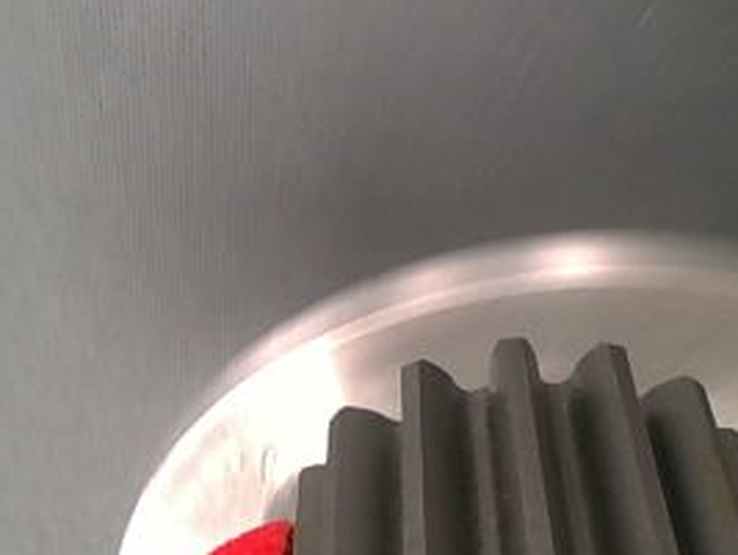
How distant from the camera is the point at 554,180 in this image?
120 mm

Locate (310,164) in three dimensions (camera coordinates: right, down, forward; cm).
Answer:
(-0.6, -1.3, 12.0)

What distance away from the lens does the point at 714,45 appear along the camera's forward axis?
10.9 cm

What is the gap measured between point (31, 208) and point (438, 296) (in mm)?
48

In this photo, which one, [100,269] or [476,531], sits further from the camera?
[100,269]

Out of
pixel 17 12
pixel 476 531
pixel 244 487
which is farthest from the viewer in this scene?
pixel 244 487

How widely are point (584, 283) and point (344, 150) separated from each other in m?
0.032

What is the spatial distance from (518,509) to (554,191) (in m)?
0.051

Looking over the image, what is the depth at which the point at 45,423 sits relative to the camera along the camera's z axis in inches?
5.72

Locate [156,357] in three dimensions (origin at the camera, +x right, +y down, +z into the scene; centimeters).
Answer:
(-2.7, 1.0, 13.8)

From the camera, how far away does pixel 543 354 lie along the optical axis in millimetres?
127

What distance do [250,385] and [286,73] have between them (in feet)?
0.138

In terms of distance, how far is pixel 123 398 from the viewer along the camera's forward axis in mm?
142

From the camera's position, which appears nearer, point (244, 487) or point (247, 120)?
point (247, 120)

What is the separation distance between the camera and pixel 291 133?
119mm

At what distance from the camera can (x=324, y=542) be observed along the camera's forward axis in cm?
8.3

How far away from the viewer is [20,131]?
0.121 meters

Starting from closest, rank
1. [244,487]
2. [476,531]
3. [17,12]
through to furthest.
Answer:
[476,531]
[17,12]
[244,487]

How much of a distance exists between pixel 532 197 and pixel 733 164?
2.3 cm

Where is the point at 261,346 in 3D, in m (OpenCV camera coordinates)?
(-0.013, 0.009, 0.135)

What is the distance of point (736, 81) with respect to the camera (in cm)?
11.1

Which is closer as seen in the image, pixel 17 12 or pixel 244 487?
pixel 17 12
